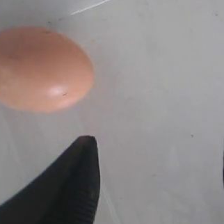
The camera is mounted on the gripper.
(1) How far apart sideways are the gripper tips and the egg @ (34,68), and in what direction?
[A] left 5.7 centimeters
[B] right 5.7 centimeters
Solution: A
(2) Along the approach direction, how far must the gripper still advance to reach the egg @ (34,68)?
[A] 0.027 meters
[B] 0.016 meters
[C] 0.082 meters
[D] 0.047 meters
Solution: D
